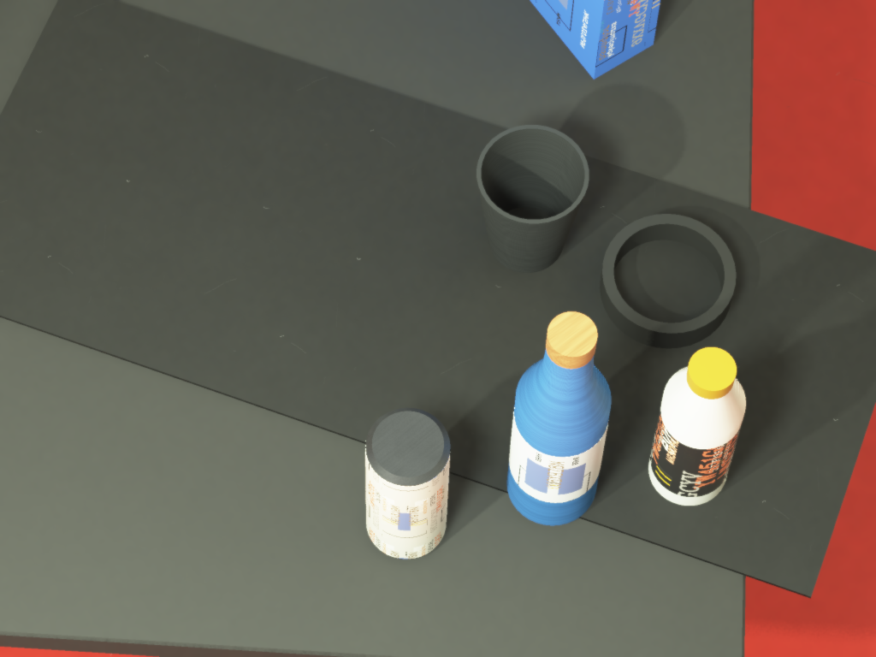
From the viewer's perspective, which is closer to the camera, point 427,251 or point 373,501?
point 373,501

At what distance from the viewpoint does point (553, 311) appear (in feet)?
6.513

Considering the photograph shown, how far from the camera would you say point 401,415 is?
5.923ft

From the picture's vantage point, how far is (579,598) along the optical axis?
74.69 inches

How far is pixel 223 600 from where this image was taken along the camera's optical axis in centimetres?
189.2

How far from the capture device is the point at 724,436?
1828mm

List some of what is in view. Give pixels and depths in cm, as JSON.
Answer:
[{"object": "cup", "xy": [530, 190], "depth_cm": 199.9}]

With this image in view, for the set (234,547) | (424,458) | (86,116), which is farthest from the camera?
(86,116)

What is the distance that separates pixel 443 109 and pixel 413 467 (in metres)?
0.357

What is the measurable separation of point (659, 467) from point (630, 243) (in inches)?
7.12

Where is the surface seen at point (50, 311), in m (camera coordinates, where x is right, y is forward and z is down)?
(-0.265, 1.978, -0.011)

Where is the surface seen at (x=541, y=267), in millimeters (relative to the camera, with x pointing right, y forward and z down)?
(72, 1992, -42)

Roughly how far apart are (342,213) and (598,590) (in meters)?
0.327

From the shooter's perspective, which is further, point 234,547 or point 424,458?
point 234,547

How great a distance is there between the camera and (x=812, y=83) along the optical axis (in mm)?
2785

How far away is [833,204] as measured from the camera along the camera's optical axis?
2728 mm

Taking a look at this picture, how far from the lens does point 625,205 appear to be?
202.2cm

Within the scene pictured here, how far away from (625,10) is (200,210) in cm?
32.7
